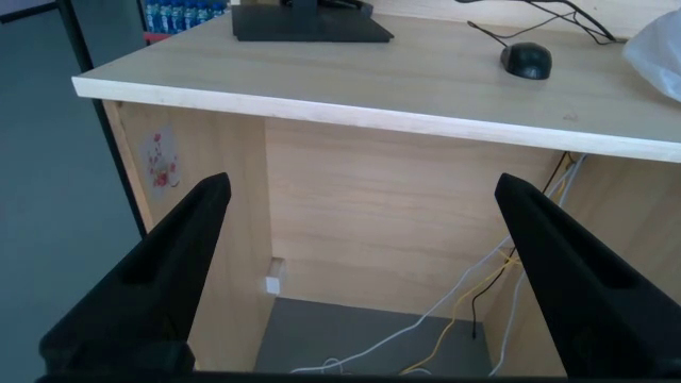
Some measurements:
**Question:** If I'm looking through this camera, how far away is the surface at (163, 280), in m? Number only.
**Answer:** 0.080

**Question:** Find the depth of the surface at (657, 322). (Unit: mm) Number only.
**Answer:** 70

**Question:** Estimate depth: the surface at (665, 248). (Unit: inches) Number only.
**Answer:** 21.8

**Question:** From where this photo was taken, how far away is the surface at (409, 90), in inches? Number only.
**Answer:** 13.4

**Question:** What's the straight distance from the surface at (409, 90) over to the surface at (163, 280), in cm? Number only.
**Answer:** 30.9

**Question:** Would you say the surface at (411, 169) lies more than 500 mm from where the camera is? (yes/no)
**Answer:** Yes.

